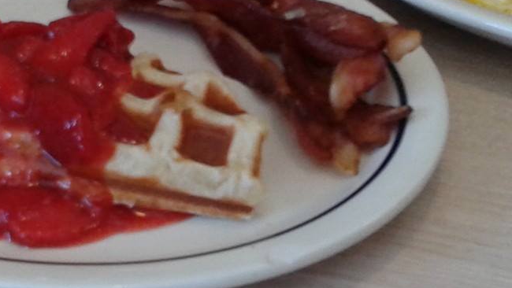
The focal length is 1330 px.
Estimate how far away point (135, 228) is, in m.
0.45
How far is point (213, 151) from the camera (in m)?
0.47
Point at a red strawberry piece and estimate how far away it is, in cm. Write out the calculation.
Position in the image: (72, 42)
Edge pixels: (40, 68), (112, 10)
Span in the image = sqrt((112 - 40)^2 + (68 - 10)^2) = 92 px
Real span: about 3.4 cm
Distance = focal length * real span / span in the image = 1330 * 3.4 / 92 = 49.2 cm
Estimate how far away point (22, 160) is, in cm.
46.4
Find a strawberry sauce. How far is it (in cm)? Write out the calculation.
Position in the image: (40, 129)
Edge pixels: (26, 23), (54, 245)
Span in the image = sqrt((54 - 26)^2 + (245 - 23)^2) = 224 px
Real span: about 7.8 cm
Distance = focal length * real span / span in the image = 1330 * 7.8 / 224 = 46.3 cm
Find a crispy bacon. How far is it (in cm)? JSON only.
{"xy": [269, 25], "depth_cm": 53.1}
